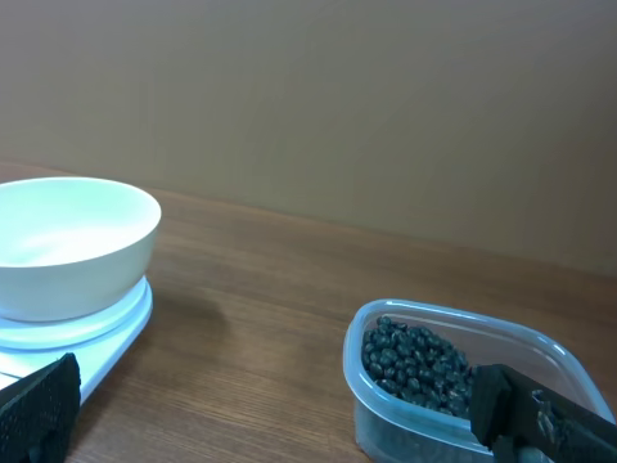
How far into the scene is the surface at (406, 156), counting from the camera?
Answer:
58.2 cm, roughly.
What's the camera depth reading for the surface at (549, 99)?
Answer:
It's about 52.4 cm away.
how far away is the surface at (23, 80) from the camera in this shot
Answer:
Approximately 63.1 cm.
